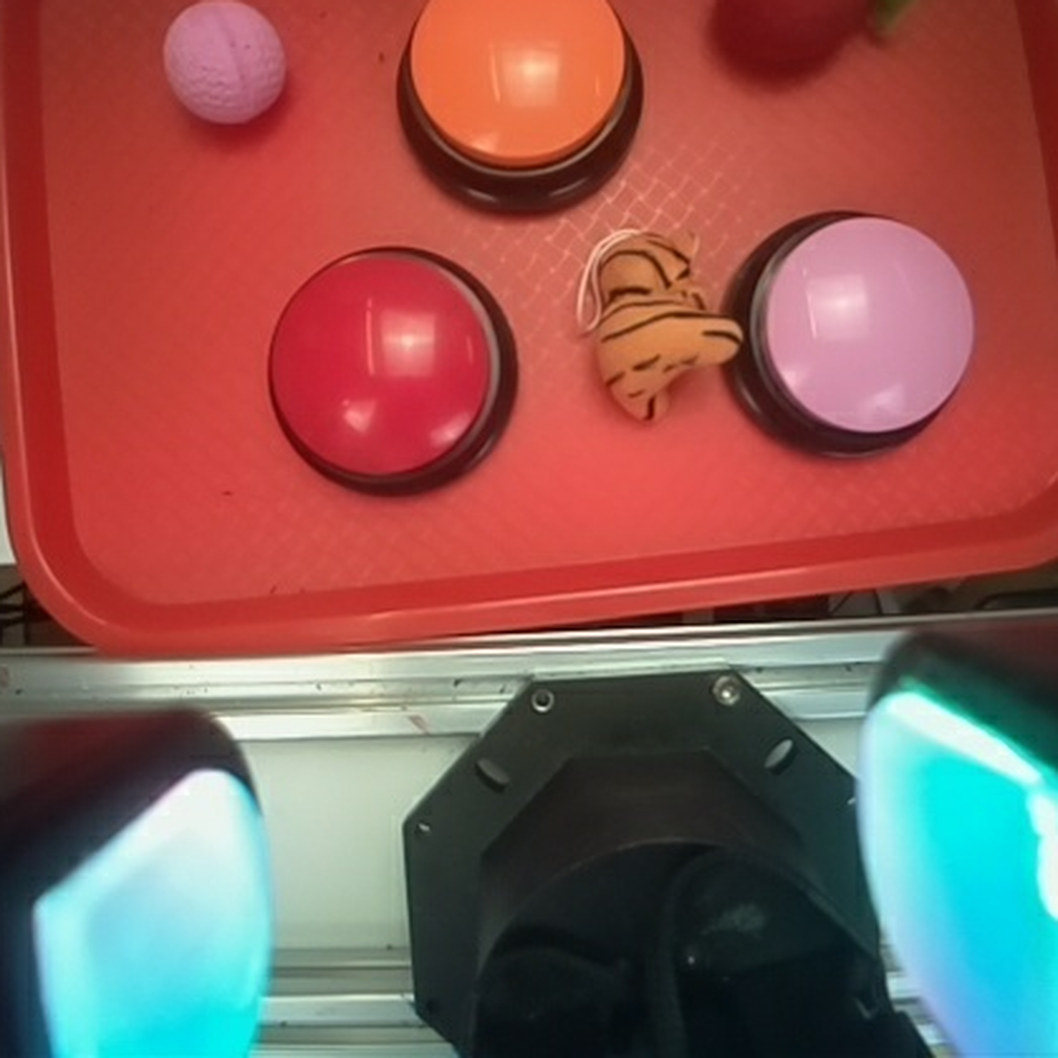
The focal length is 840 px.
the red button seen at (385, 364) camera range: 281 millimetres
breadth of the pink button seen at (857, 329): 73 millimetres
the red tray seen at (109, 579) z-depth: 305 millimetres
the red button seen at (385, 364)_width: 85 millimetres
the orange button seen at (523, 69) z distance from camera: 279 millimetres
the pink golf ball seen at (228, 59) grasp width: 41 millimetres
